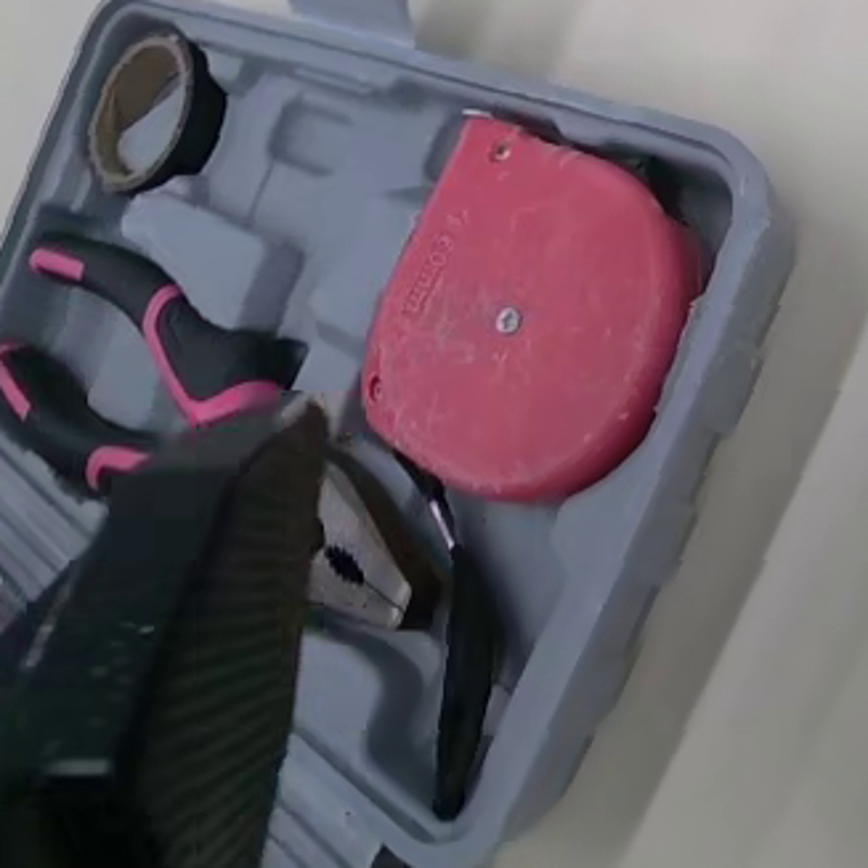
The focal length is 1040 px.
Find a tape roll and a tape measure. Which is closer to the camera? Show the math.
Tape roll: at (144, 110), depth ≈ 25.7 cm
Tape measure: at (532, 309), depth ≈ 16.1 cm
Compare the depths: 16.1 < 25.7
Answer: tape measure
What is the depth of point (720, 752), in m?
0.15
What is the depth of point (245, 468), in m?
0.08
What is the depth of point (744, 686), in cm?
15.0
